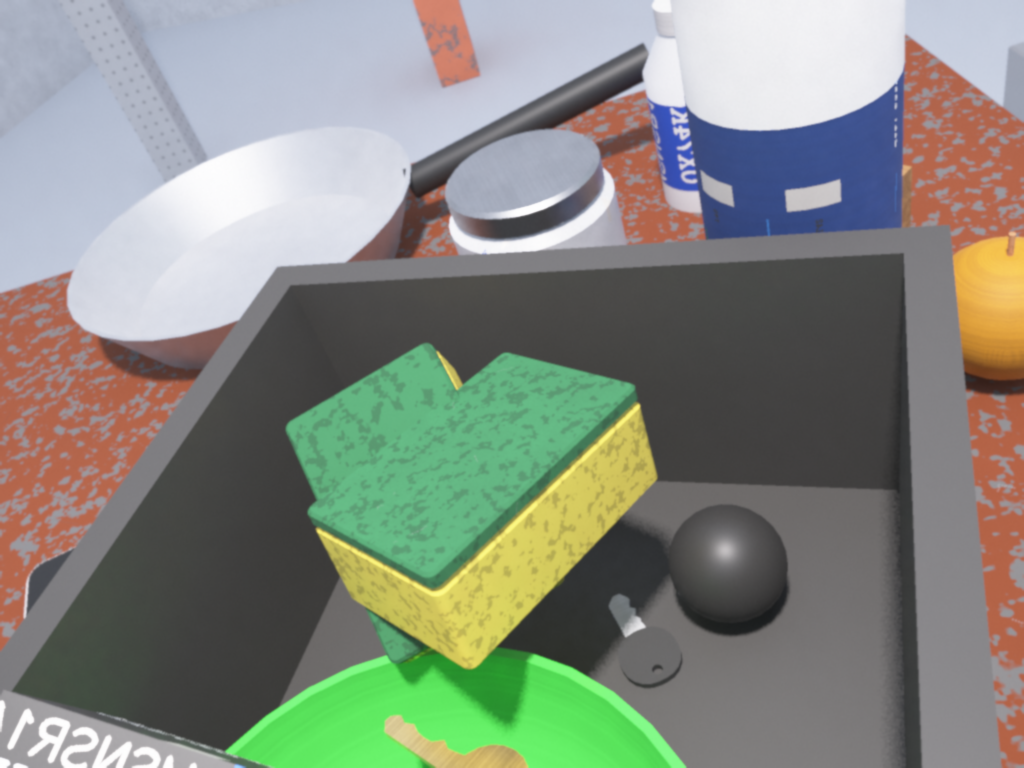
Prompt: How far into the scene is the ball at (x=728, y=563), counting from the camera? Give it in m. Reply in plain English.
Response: I'd estimate 0.315 meters.

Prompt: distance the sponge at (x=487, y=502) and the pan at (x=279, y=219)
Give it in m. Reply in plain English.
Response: My estimate is 0.482 meters.

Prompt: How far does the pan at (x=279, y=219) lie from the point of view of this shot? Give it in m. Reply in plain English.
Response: About 0.680 meters.

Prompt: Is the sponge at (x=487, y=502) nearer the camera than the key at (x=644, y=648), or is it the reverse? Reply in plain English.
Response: Going with the sponge.

